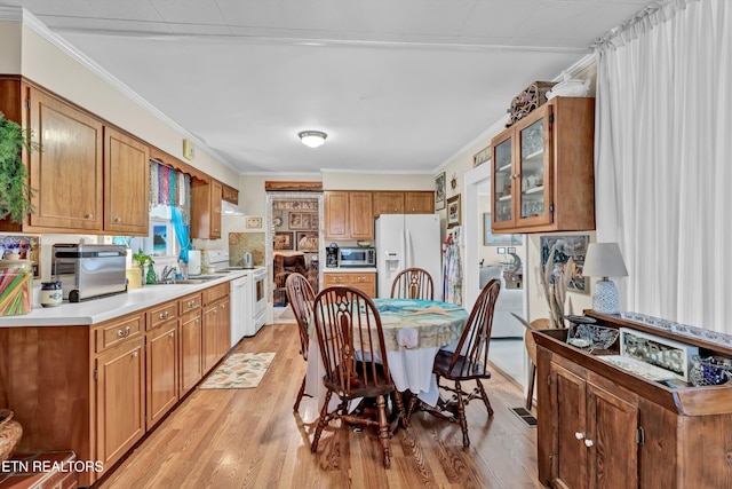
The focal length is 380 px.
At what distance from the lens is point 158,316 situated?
2.64m

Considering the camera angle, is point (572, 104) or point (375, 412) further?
point (375, 412)

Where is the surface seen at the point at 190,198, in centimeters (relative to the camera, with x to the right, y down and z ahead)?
(-222, -58, 476)

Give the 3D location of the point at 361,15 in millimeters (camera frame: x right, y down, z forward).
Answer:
(-21, -1181, 1943)

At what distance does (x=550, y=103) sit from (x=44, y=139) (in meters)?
2.88

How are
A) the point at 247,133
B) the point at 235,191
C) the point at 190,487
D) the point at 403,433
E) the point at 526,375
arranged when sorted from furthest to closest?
the point at 235,191, the point at 247,133, the point at 526,375, the point at 403,433, the point at 190,487

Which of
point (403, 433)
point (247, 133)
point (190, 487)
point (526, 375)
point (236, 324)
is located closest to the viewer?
point (190, 487)

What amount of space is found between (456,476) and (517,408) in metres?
1.11

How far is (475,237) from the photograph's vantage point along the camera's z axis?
15.0 feet

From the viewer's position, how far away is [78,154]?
7.75 ft

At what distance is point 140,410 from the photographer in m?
2.40

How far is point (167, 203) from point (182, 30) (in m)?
2.33

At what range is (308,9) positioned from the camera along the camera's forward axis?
1.90 m

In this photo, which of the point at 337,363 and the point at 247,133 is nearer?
the point at 337,363

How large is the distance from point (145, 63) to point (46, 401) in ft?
6.78

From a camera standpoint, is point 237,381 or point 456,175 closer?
point 237,381

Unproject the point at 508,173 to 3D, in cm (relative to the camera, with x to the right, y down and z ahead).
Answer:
(108, -54, 284)

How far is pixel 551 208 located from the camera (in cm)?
222

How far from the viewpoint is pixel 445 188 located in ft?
17.9

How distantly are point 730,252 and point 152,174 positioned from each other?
4.17 meters

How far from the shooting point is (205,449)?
240 centimetres

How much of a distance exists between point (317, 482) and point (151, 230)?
306 cm

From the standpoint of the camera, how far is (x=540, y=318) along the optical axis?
294 centimetres
